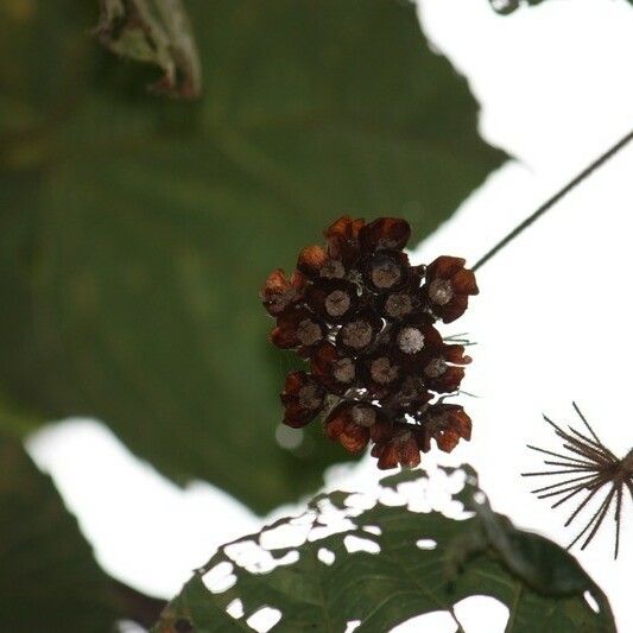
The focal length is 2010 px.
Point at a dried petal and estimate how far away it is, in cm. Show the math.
Pixel: (449, 287)
Opposite edges: (447, 322), (450, 257)
Span in pixels = √((450 − 447)² + (322 − 257)²) = 65 px
Physical span ≈ 1.1 cm
Distance from the camera = focal length × physical span / span in pixels = 2010 × 1.1 / 65 = 34.0 cm
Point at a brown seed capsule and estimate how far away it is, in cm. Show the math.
Pixel: (372, 341)
Opposite edges: (336, 223), (411, 462)
Span in pixels = √((411 − 336)² + (462 − 223)²) = 250 px
Physical span ≈ 4.1 cm
Distance from the camera = focal length × physical span / span in pixels = 2010 × 4.1 / 250 = 33.0 cm
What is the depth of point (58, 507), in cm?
41.9
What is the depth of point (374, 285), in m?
0.329
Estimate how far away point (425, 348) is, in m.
0.328
